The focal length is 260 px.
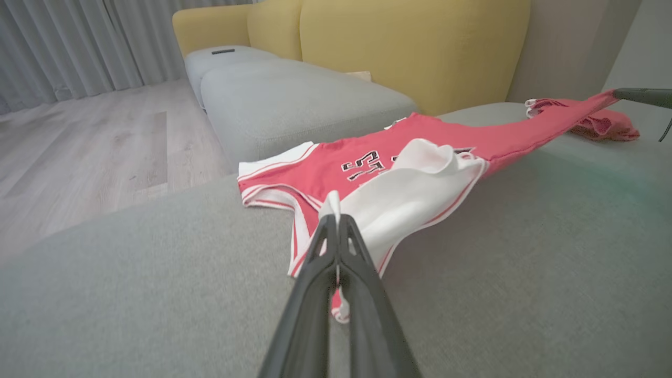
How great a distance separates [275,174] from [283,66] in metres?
1.014

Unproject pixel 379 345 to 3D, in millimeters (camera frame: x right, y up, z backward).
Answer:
(10, -33, -57)

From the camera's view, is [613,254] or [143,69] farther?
[143,69]

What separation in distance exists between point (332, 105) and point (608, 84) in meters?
0.948

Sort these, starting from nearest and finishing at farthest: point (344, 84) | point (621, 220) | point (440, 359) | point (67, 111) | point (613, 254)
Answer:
1. point (440, 359)
2. point (613, 254)
3. point (621, 220)
4. point (344, 84)
5. point (67, 111)

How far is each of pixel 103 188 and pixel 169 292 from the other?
1.247 m

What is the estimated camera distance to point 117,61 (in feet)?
8.792

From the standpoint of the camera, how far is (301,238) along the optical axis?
0.261 m

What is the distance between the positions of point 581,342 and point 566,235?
0.113 meters

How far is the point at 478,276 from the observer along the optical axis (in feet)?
0.728

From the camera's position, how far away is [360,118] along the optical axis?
2.278ft

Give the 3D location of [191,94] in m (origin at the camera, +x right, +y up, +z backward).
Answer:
(-1.354, 0.992, -2.376)

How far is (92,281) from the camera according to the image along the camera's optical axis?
0.243 metres

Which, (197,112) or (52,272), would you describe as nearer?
(52,272)

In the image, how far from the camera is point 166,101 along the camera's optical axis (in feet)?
7.341

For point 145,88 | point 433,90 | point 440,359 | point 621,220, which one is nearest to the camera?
point 440,359

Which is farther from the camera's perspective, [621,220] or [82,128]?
[82,128]

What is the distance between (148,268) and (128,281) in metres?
0.020

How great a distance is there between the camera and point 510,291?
0.695 feet

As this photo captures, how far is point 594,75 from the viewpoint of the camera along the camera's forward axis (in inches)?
29.04

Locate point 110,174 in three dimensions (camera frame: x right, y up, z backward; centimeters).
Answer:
(-108.5, 12.5, -119.7)

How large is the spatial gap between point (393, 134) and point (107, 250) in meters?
0.447

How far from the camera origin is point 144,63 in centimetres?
282.0
